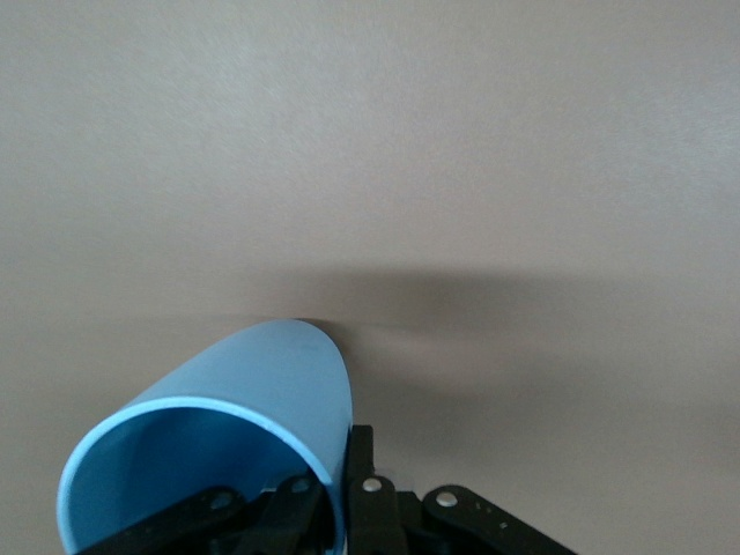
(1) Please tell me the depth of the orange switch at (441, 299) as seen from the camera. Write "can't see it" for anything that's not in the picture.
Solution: can't see it
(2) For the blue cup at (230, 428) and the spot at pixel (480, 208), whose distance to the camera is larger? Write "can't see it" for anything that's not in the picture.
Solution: the spot at pixel (480, 208)
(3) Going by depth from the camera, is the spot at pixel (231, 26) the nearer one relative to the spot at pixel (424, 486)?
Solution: yes
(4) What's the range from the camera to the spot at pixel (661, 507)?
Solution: about 25.9 centimetres
